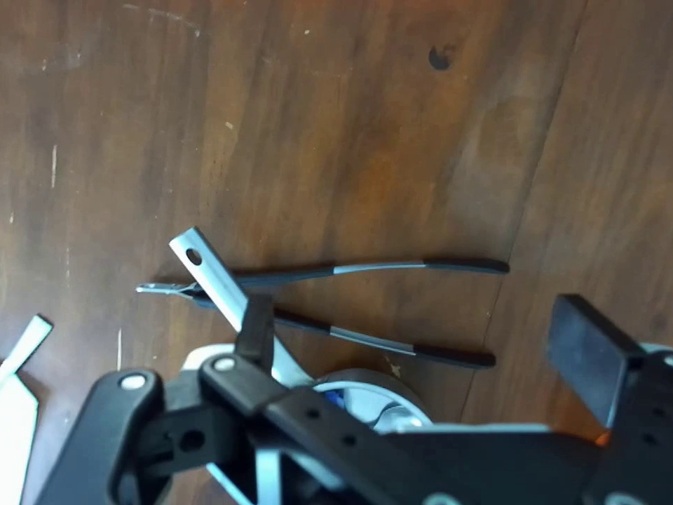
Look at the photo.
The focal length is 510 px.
[INFO] lens-to-surface at (284, 205) distance: 0.44 m.
[INFO] line length the surface at (201, 440) to the surface at (107, 475): 0.03 m.
[INFO] camera depth of the surface at (556, 143): 0.42 m.
